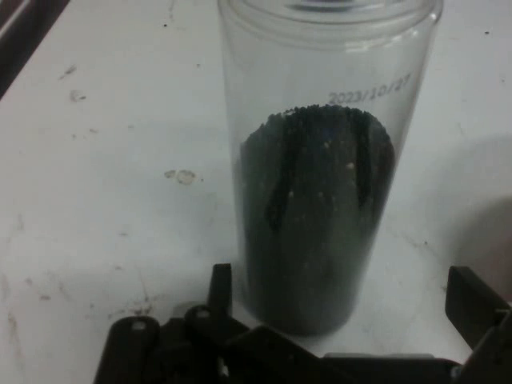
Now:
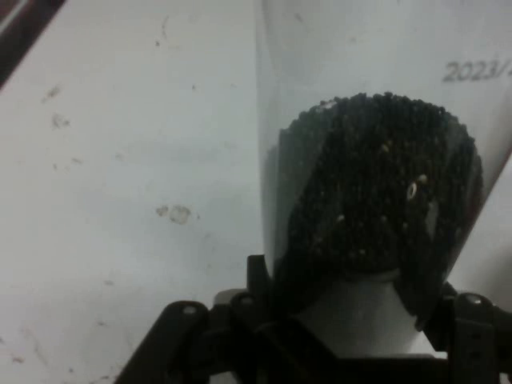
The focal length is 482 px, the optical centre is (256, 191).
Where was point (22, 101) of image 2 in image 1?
[42, 78]
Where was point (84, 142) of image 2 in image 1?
[99, 115]
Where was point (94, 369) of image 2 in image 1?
[112, 304]
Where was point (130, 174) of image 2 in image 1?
[140, 143]
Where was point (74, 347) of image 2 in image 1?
[95, 286]
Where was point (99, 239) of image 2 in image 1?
[114, 198]
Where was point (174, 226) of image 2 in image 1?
[180, 188]
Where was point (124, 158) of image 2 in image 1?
[135, 129]
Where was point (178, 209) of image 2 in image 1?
[184, 172]
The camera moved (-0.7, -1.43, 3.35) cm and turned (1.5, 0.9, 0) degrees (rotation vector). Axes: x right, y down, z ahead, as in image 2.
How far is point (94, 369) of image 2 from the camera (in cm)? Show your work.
Match in image 1: (112, 304)
Lens distortion: small
Corrected for the turn = (112, 304) rotated by (-1.5, -0.9, 0) degrees = (103, 318)
Parallax in y = 318 − 369 = -51 px
Pixels from centre = 318 − 191 = 127 px
Depth = (focal length × move down − pixels from centre × move ahead) / parallax = (482 × (-1.43) − 127 × 3.35) / (-51) = (-689.26 − 425.45) / (-51) = -1114.71 / (-51) = 21.9 cm
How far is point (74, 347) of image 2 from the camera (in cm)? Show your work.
Match in image 1: (95, 286)
Lens distortion: small
Corrected for the turn = (95, 286) rotated by (-1.5, -0.9, 0) degrees = (86, 300)
Parallax in y = 300 − 347 = -47 px
Pixels from centre = 300 − 191 = 109 px
Depth = (focal length × move down − pixels from centre × move ahead) / parallax = (482 × (-1.43) − 109 × 3.35) / (-47) = (-689.26 − 365.15) / (-47) = -1054.41 / (-47) = 22.4 cm
